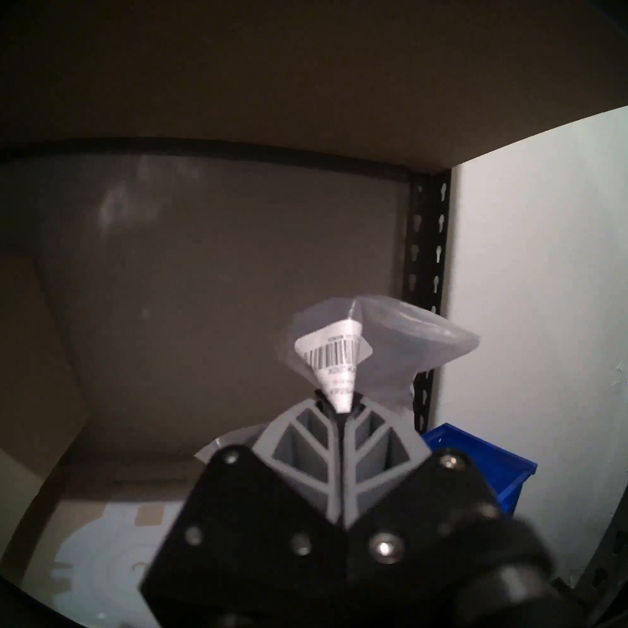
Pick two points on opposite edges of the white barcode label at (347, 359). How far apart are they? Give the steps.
Actual span: about 2.6 cm
Endpoints: (316, 380), (369, 345)
Apparent span = sqrt((369 - 316)^2 + (380 - 345)^2) = 64 px
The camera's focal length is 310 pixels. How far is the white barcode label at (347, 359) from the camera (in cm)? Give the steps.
Distance = focal length * actual span / apparent span = 310 * 2.6 / 64 = 12.6 cm
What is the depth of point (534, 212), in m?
0.465
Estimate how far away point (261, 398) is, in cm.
38.0
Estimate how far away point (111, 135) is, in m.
0.253
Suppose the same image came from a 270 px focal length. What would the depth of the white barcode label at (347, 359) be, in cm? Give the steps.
Distance = focal length * actual span / apparent span = 270 * 2.6 / 64 = 11.0 cm
